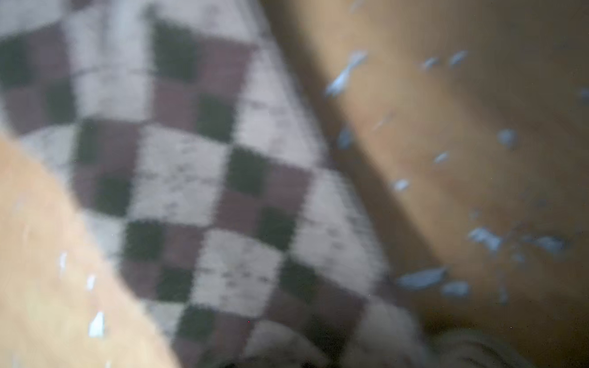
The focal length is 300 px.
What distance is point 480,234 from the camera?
8.8 cm

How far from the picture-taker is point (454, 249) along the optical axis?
89 millimetres

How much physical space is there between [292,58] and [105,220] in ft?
0.223

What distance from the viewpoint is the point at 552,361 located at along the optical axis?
0.092m

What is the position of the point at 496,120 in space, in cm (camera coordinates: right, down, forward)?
(5.0, -1.4, 8.6)

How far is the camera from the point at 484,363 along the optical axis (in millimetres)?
87

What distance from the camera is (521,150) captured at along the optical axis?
86 millimetres

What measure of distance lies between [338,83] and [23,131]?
0.090 metres

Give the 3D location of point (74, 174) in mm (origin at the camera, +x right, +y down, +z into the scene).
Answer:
(-64, -3, 80)

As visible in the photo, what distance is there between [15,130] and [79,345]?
6.9 cm

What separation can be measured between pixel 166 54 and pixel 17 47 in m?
0.041

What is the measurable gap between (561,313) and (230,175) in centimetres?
9.9

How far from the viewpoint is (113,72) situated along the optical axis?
73 millimetres

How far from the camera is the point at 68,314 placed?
0.090 metres

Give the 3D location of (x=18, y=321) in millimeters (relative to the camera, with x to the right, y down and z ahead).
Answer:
(-98, 45, 90)

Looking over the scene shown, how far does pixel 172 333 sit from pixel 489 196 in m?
0.097

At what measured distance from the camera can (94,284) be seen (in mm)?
88

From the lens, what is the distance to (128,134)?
77 mm
